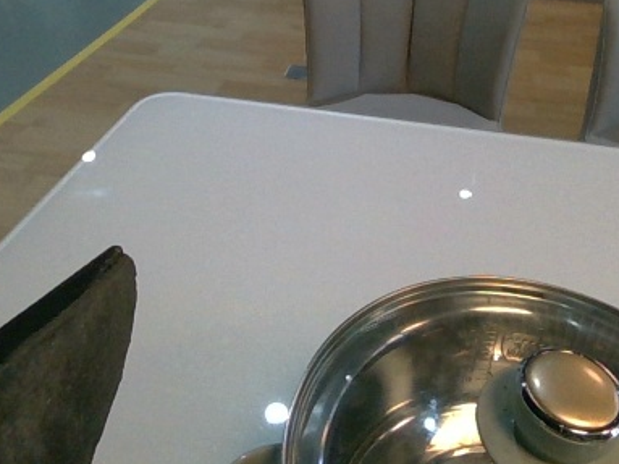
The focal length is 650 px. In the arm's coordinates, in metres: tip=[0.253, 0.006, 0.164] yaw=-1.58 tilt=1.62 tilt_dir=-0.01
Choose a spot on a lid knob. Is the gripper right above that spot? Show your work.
Lid knob: at (569, 401)
Where the gripper would land: below the picture
Offset right in the picture ≈ 0.091 m
Offset up in the picture ≈ 0.104 m
Picture right, in the arm's axes = (cos(yaw), sin(yaw)) = (cos(-1.58), sin(-1.58)) = (-0.009, -1.000)
Picture up, in the arm's axes = (-sin(yaw), cos(yaw)) = (1.000, -0.009)
Move = offset right × picture right + offset up × picture up = 0.091 × (-0.009, -1.000) + 0.104 × (1.000, -0.009) = (0.103, -0.092) m
Target = tip + move = (0.253, 0.006) + (0.103, -0.092) = (0.356, -0.086) m
Length of the move = √(0.103² + (-0.092)²) = 0.138 m
Lined up (within 0.02 m)? 0.138 ≥ 0.02, so no
